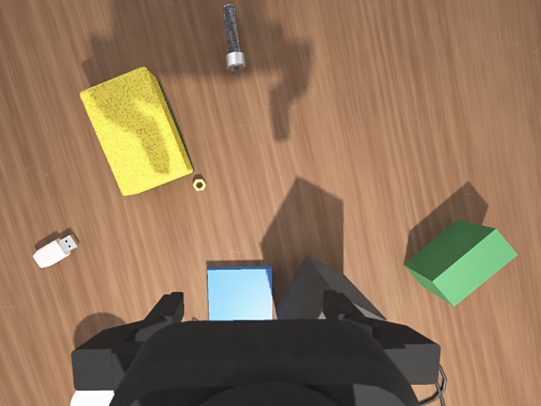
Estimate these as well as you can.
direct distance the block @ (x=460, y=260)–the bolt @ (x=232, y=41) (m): 0.25
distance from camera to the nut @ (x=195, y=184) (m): 0.24
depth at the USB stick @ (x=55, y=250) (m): 0.23
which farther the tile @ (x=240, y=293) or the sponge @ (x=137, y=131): tile
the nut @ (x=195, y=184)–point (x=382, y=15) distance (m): 0.22
